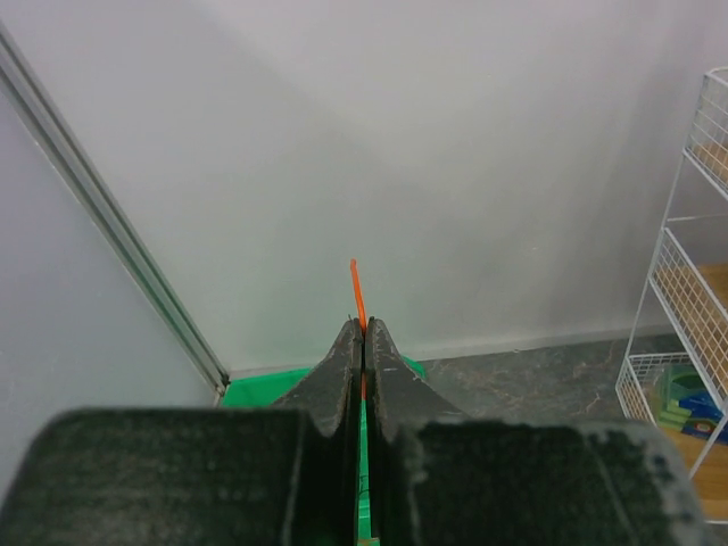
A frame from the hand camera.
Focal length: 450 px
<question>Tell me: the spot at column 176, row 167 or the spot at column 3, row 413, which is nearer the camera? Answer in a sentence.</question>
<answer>Measured from the camera, the closer of the spot at column 176, row 167 and the spot at column 3, row 413 is the spot at column 3, row 413.</answer>
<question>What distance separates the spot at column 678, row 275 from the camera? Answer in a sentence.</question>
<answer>In camera coordinates, the spot at column 678, row 275 has a depth of 0.512 metres.</answer>
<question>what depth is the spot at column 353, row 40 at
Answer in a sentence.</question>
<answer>Looking through the camera, the spot at column 353, row 40 is about 0.503 metres away.</answer>
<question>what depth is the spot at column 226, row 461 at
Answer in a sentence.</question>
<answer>Looking through the camera, the spot at column 226, row 461 is about 0.032 metres away.</answer>
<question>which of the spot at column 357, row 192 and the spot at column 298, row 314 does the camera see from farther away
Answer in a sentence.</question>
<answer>Checking the spot at column 357, row 192 against the spot at column 298, row 314, the farther from the camera turns out to be the spot at column 298, row 314.</answer>
